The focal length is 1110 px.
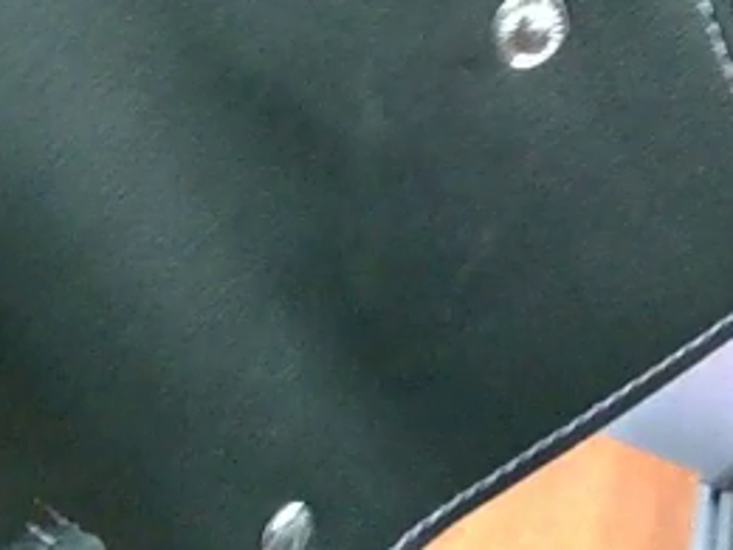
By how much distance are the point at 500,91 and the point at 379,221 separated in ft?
0.06

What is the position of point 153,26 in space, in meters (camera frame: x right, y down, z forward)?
(-0.019, -0.023, 0.105)

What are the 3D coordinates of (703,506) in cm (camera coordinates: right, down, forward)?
(22.6, 15.5, 72.6)

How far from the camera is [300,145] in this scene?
0.11m

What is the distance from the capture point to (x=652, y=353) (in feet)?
0.44

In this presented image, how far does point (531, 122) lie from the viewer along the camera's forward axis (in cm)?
12.3

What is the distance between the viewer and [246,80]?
109mm

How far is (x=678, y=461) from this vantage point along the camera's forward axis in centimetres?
81.7

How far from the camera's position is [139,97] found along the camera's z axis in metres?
0.11

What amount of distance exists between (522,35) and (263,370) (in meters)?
0.04

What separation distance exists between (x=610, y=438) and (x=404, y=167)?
679 millimetres

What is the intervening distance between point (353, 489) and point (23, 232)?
47mm

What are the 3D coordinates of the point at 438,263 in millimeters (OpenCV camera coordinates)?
(8, -1, 125)

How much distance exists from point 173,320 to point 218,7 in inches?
1.21

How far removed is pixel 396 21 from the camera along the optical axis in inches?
4.42

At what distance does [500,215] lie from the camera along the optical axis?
0.412 ft

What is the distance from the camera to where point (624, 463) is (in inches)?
29.26
